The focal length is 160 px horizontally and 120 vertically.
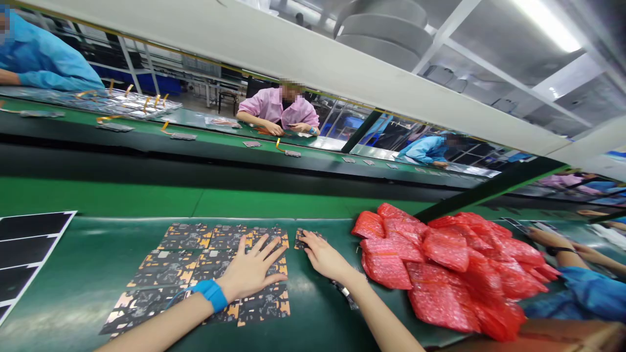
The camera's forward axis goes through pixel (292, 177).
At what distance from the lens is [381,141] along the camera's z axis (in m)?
3.548

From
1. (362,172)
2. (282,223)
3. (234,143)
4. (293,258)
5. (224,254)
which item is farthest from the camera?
(362,172)

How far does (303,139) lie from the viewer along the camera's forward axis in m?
1.238

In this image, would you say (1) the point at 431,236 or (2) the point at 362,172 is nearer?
(1) the point at 431,236

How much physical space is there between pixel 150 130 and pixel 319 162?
0.825m

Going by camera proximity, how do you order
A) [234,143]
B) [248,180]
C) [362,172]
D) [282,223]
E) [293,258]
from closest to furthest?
[293,258], [282,223], [248,180], [234,143], [362,172]

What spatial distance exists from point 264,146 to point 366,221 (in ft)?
2.227

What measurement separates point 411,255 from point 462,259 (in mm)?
107

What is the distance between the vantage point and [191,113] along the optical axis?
0.927 meters

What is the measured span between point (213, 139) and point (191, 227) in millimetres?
588

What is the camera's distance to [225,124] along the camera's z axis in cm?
93.3

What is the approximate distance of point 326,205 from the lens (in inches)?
23.22

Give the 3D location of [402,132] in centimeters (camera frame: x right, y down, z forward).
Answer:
(262.7, -143.4, 373.2)

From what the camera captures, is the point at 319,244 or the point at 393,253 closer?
the point at 319,244

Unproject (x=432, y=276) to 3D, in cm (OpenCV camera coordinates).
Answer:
(35.3, 33.5, 39.3)

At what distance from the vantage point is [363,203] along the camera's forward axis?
2.177 ft

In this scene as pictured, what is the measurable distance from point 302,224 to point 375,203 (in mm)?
393

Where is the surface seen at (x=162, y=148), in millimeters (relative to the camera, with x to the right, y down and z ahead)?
(-495, -145, 590)

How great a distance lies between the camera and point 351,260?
1.399 feet

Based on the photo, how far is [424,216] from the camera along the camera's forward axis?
23.48 inches

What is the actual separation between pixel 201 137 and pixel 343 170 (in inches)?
30.63

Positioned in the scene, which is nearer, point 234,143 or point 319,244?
point 319,244

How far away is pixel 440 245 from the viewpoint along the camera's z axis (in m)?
0.421
